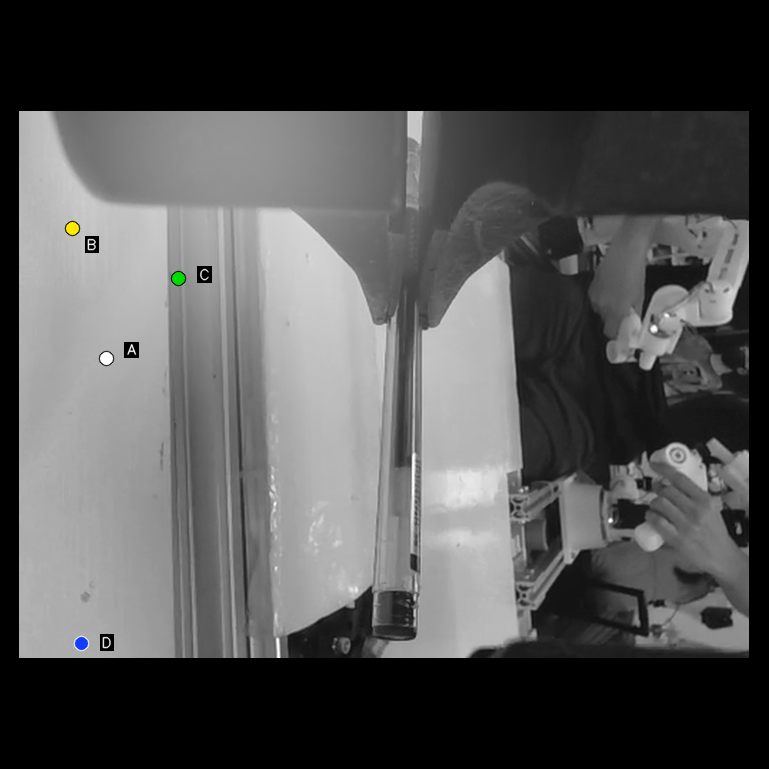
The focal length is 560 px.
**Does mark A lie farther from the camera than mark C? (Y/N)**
N

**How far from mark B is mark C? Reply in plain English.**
Measured in 3D, the distance from mark C to mark B is 59 mm.

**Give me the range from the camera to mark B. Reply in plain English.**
The image puts mark B at a depth of 234 mm.

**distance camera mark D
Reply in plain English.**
From where the picture was taken, mark D is about 222 mm away.

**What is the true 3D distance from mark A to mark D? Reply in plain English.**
Straight-line distance, mark A to mark D: 117 mm.

